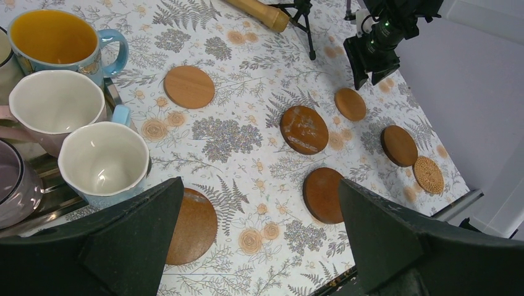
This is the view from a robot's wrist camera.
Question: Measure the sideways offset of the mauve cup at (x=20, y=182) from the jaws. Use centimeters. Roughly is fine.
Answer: left 24 centimeters

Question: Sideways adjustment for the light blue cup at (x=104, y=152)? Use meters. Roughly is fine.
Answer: left 0.18 meters

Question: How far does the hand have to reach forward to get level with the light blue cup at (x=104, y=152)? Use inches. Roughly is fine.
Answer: 4 inches

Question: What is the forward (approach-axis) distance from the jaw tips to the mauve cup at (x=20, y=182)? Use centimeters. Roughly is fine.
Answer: 6 centimeters

